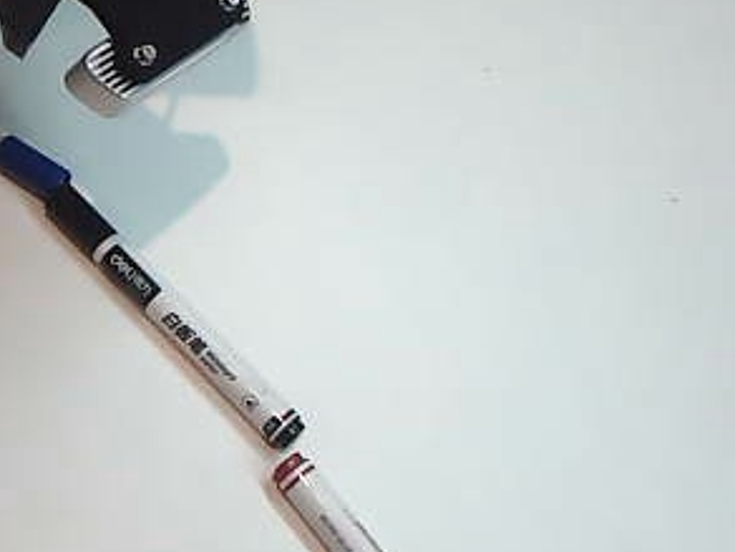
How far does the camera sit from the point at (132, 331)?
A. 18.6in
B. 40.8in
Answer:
A.
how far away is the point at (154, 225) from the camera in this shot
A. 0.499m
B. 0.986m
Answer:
A.
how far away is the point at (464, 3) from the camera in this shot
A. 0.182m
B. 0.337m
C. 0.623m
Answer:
C.
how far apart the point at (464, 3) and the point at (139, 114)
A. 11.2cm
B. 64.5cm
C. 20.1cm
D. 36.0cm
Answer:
C.
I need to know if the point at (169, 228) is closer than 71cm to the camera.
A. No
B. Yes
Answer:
B.
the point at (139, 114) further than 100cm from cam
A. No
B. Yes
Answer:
A.
